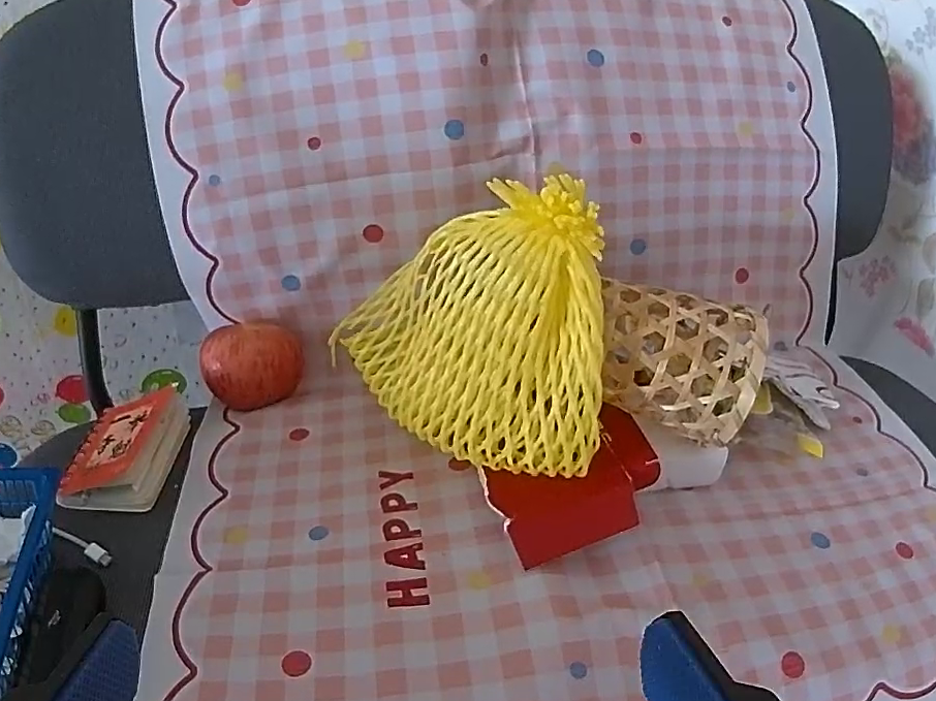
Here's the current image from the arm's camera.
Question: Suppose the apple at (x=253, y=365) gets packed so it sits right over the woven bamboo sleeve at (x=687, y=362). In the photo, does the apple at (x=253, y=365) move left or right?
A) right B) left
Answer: A

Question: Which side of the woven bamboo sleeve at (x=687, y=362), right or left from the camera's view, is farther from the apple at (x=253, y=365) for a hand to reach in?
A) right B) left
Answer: A

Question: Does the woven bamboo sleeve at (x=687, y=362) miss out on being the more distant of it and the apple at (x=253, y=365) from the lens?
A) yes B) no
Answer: A

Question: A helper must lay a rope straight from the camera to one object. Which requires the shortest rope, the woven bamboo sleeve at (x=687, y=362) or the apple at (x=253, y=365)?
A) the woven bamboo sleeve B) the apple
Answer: A

